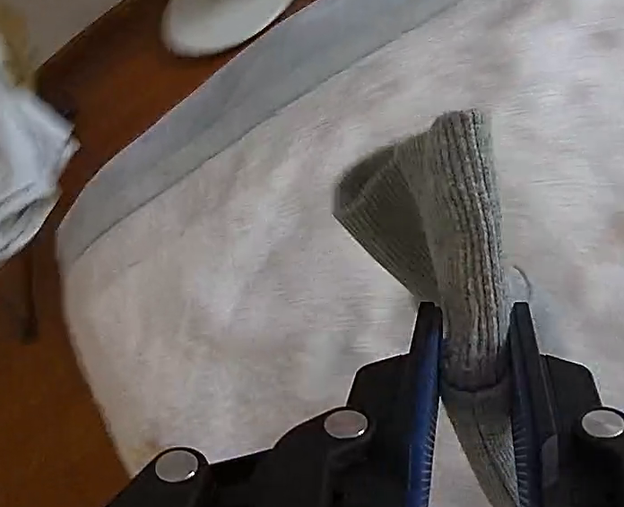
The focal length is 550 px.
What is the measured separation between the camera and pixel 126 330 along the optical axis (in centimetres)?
46.7

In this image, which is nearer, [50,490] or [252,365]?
[252,365]

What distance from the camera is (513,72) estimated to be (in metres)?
0.387

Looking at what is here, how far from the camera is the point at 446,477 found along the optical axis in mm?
337

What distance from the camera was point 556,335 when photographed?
0.326 metres

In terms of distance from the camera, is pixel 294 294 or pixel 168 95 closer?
pixel 294 294

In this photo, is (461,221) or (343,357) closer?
(461,221)

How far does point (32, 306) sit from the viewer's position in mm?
1344

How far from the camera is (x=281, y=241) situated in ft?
1.367

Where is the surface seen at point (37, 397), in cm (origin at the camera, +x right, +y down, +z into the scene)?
(-71.2, 36.5, 125.1)

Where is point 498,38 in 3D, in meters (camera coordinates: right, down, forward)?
(0.142, -0.170, 0.398)

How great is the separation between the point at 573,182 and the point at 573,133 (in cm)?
3.9

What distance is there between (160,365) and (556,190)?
33.2cm

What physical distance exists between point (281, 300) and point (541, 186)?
20.1cm

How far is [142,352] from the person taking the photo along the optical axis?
0.452 meters

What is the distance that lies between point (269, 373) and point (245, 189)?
0.148 m

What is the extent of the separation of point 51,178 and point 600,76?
3.064 feet

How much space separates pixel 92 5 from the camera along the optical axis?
154.3 cm

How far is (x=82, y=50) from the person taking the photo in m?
1.626

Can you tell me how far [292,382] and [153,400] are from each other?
12.9cm

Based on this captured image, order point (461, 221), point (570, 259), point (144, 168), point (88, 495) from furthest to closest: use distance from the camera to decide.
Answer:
point (88, 495), point (144, 168), point (570, 259), point (461, 221)

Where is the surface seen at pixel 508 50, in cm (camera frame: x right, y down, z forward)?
(14.8, -15.8, 39.2)

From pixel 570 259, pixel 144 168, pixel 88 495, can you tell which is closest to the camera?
pixel 570 259
